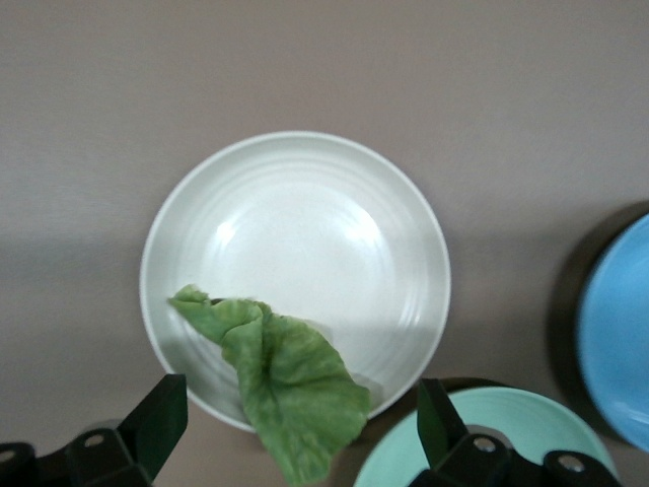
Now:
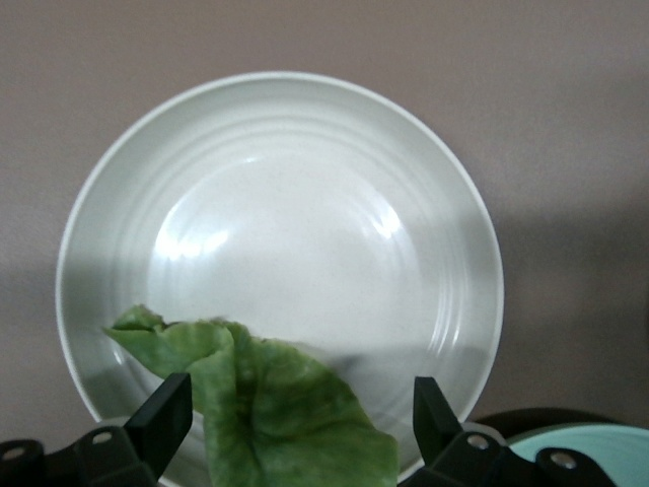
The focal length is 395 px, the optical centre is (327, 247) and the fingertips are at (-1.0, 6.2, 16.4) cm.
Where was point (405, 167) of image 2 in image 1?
[391, 203]
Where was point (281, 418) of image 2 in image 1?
[291, 370]
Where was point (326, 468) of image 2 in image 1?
[322, 404]
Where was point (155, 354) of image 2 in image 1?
[203, 320]
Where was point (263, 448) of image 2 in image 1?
[278, 390]
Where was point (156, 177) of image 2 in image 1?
[214, 193]
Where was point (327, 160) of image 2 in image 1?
[337, 192]
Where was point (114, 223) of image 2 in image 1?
[181, 225]
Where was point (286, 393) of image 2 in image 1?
[296, 353]
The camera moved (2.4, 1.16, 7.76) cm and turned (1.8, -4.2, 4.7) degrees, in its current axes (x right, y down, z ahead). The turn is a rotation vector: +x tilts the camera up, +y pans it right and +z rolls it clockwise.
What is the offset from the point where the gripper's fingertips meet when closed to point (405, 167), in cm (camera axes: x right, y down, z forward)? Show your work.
Match in image 1: (391, 203)
Lens distortion: small
Without the rotation = (391, 203) rotated by (-1.8, 4.2, -4.7) degrees = (417, 209)
Parallax in y = 209 − 167 = 42 px
Pixels from centre = 209 − 247 = -38 px
Depth = (focal length × move down − pixels from centre × move ahead) / parallax = (395 × 1.16 − (-38) × 7.76) / 42 = (458.2 − (-294.88)) / 42 = 753.08 / 42 = 17.9 cm
Right of the camera = (x − centre x) × depth / focal length = (405 − 327) × 17.9 / 395 = 3.5 cm
Down from the camera = (y − centre y) × depth / focal length = (167 − 247) × 17.9 / 395 = -3.6 cm
From the fingertips = (right, down, depth) − fingertips = (3.5, -3.6, 17.9) − (-1.0, 6.2, 16.4) = (4.5, -9.8, 1.5) cm
Between the fingers? no
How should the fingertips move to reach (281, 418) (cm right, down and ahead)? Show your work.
Match in image 1: (291, 370)
Lens distortion: small
Without the rotation = (291, 370) rotated by (-1.8, 4.2, -4.7) degrees = (331, 385)
Parallax in x = 331 − 281 = 50 px
Pixels from centre = 331 − 327 = 4 px
Depth = (focal length × move right − pixels from centre × move ahead) / parallax = (395 × 2.4 − 4 × 7.76) / 50 = (948 − 31.04) / 50 = 916.96 / 50 = 18.3 cm
Right of the camera = (x − centre x) × depth / focal length = (281 − 327) × 18.3 / 395 = -2.1 cm
Down from the camera = (y − centre y) × depth / focal length = (418 − 247) × 18.3 / 395 = 7.9 cm
From the fingertips = (right, down, depth) − fingertips = (-2.1, 7.9, 18.3) − (-1.0, 6.2, 16.4) = (-1.1, 1.7, 1.9) cm
Between the fingers? no
